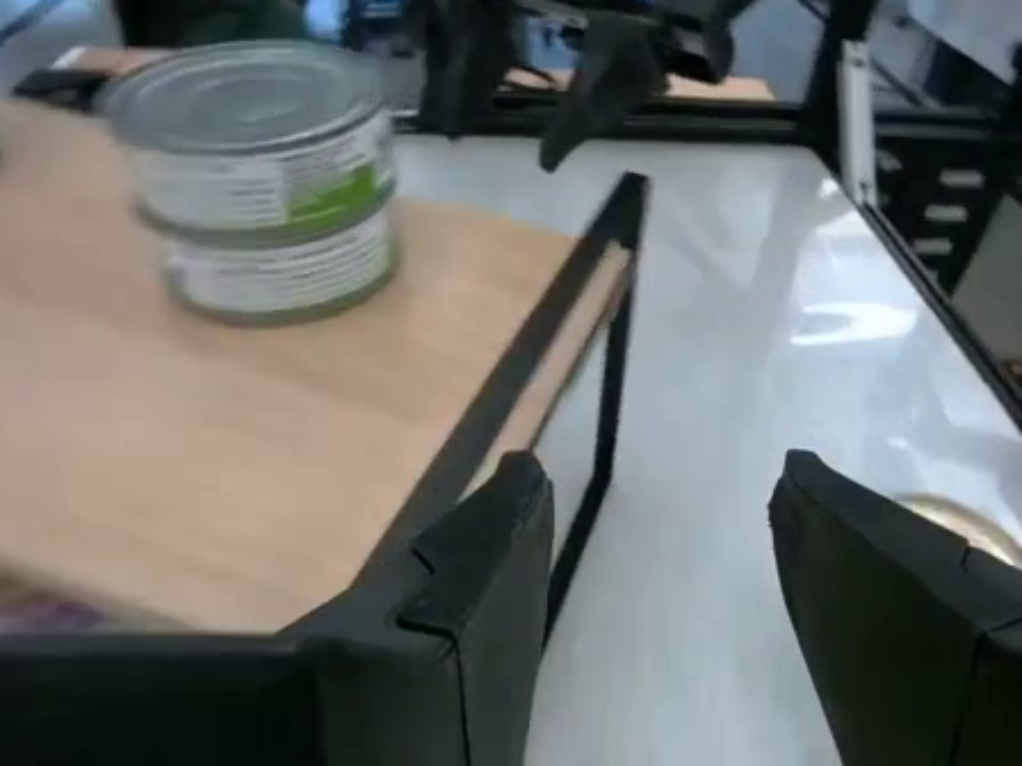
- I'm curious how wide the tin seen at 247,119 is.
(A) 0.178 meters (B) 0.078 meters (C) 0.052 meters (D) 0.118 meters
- (B) 0.078 meters
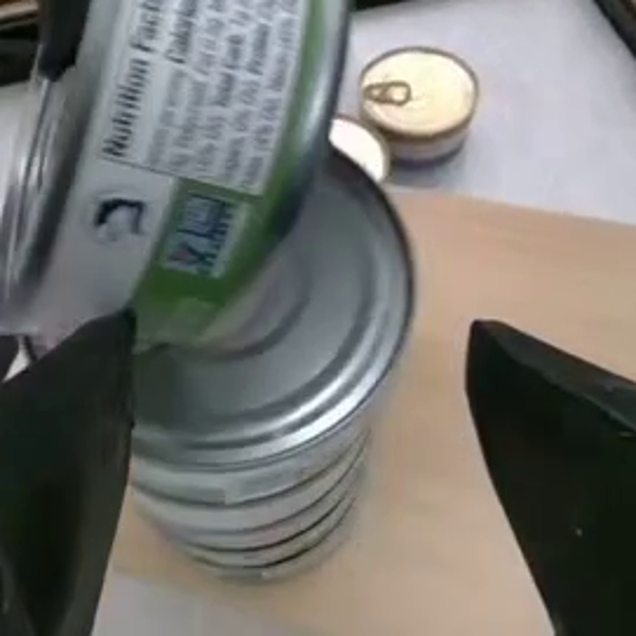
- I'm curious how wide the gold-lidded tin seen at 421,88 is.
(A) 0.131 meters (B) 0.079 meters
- (B) 0.079 meters
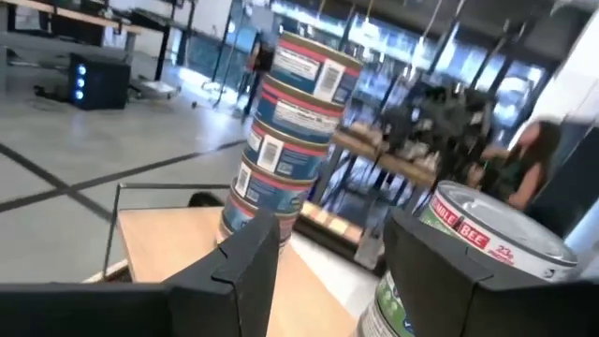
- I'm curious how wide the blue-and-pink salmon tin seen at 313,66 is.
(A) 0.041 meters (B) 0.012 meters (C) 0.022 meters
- (A) 0.041 meters
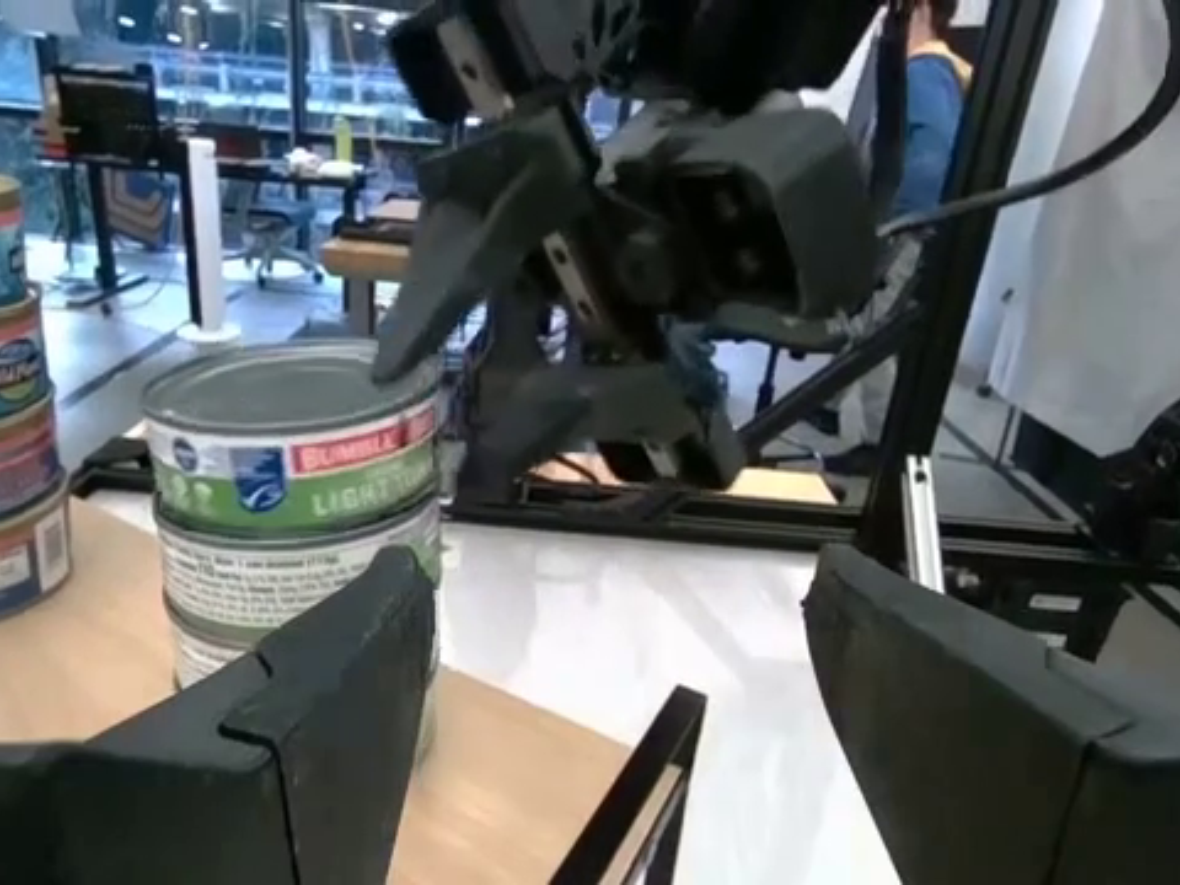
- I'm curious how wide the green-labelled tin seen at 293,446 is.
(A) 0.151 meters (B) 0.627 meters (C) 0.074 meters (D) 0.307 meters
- (C) 0.074 meters
